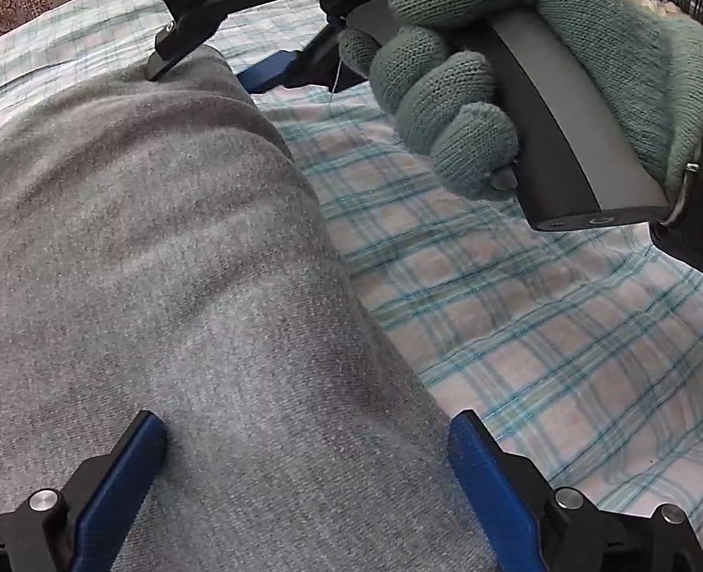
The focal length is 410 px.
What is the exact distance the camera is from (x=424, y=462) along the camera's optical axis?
109 millimetres

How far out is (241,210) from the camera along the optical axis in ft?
0.445

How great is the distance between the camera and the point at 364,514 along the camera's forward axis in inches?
3.80

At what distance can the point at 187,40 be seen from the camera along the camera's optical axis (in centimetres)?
15.3

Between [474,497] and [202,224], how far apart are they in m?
0.119

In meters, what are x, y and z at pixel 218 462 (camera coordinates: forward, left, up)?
(0.099, 0.036, -0.048)

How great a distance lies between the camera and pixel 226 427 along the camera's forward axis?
104 mm

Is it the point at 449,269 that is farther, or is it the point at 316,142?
the point at 316,142

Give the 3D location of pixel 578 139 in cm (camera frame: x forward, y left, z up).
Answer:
(8.2, -5.5, 3.5)

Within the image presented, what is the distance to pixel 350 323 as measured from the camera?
0.126 meters

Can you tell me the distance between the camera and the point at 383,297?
17.0 centimetres

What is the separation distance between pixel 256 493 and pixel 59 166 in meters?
0.152

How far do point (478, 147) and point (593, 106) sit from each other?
33 millimetres

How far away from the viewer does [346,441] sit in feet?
0.346

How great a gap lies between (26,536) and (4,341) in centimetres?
9.0

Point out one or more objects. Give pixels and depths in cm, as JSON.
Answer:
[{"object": "grey pants", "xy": [123, 299], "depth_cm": 11.8}, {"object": "plaid bed sheet", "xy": [539, 351], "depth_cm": 15.9}]

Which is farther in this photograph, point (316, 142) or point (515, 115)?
point (316, 142)

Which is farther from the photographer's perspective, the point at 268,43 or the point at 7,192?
the point at 268,43
